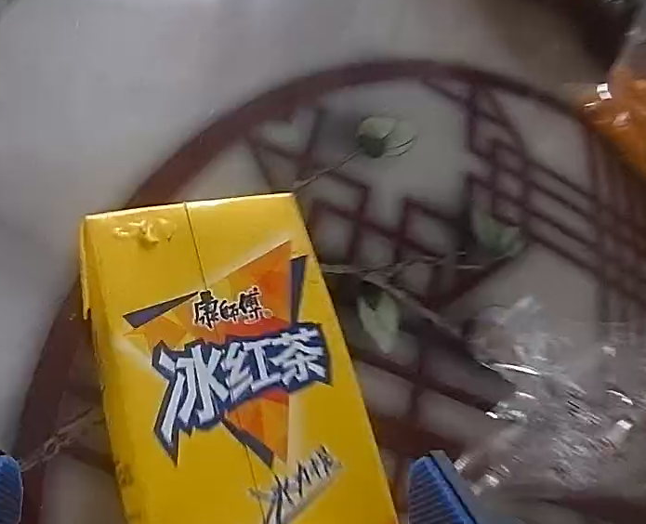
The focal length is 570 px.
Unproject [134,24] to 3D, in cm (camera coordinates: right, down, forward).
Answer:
(-7.5, -10.1, 21.6)

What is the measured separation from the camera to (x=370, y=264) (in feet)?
0.652

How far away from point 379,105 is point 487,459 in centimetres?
14.8

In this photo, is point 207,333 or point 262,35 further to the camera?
point 262,35

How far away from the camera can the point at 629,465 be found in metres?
0.195

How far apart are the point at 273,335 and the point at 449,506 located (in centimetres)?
5.7

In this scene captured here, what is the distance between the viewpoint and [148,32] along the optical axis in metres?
0.216

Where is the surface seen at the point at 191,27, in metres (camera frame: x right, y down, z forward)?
(-0.052, -0.101, 0.225)

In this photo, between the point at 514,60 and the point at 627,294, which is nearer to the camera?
the point at 627,294

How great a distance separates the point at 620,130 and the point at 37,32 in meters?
0.294

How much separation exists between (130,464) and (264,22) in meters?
0.200

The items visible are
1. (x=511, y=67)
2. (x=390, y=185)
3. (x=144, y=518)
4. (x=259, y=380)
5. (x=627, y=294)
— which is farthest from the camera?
(x=511, y=67)

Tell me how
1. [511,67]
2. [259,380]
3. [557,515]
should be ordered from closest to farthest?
[259,380]
[557,515]
[511,67]

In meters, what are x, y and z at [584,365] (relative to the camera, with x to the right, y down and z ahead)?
(0.105, 0.038, 0.208)

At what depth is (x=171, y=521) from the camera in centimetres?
10.6

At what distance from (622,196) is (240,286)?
0.242 meters

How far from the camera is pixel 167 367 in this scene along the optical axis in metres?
0.120

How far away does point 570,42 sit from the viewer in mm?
348

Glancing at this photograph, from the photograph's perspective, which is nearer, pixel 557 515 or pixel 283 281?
pixel 283 281

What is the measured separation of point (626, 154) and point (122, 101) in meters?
0.265

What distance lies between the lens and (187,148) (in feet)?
0.639

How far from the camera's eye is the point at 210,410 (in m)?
0.119

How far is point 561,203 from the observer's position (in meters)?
0.257
